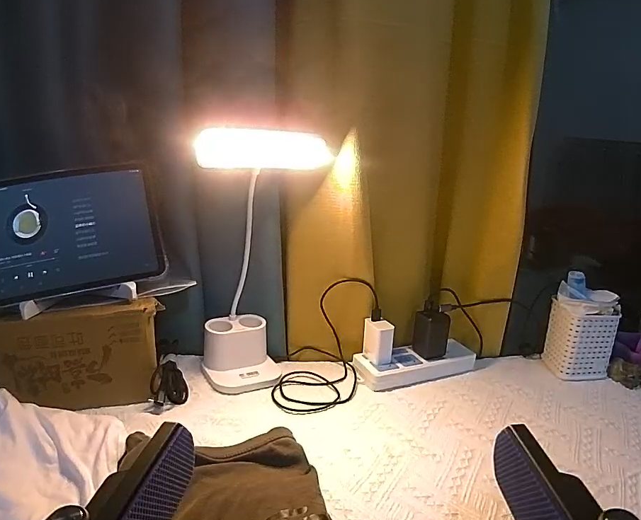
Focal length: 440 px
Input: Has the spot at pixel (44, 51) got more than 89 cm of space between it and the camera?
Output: No.
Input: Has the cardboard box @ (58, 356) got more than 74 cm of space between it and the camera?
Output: No.
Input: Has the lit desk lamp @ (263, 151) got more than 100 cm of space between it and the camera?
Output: No.
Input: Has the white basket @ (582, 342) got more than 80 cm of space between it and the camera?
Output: No.
